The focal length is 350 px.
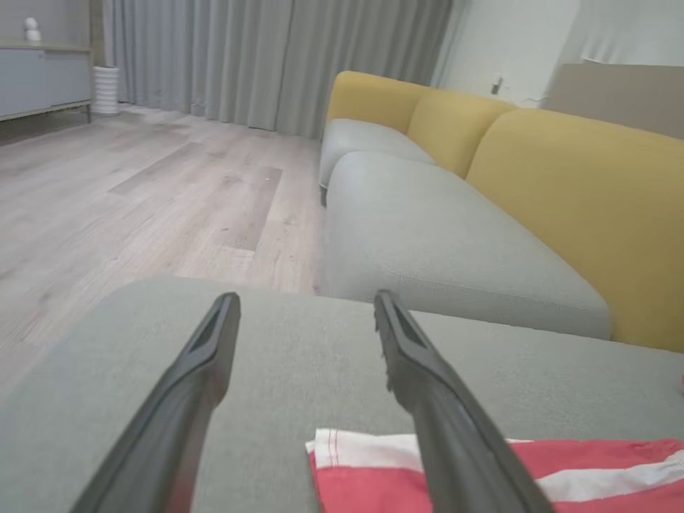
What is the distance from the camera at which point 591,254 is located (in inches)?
36.45

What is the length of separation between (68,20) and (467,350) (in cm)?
349.7

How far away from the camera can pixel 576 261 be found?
0.966 meters

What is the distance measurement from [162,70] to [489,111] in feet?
10.239

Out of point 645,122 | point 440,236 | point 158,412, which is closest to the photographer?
point 158,412

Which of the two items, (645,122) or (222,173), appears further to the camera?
(222,173)

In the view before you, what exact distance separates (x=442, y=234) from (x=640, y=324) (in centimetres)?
44.6

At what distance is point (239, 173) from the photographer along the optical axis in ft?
6.967

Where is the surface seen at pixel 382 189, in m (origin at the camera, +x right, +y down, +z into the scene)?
(0.121, -0.205, 1.097)

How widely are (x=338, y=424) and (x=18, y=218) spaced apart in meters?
1.451

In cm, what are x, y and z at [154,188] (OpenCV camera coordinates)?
(-91.6, -33.5, 162.9)

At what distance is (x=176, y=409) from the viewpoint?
0.209 ft

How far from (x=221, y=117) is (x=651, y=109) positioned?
10.971 feet

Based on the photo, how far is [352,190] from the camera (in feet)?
3.801

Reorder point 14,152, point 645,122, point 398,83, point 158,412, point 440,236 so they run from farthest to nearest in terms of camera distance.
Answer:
point 398,83
point 14,152
point 645,122
point 440,236
point 158,412

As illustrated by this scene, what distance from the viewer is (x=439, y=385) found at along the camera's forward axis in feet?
0.239

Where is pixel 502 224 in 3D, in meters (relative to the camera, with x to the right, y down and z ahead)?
(0.452, -0.088, 1.037)

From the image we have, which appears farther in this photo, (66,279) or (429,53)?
(429,53)

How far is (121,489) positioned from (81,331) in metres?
0.395

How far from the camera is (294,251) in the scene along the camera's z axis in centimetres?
139.0

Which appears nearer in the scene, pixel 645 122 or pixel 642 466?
pixel 642 466

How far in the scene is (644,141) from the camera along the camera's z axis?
919 millimetres

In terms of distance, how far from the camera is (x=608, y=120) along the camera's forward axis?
1.388 m
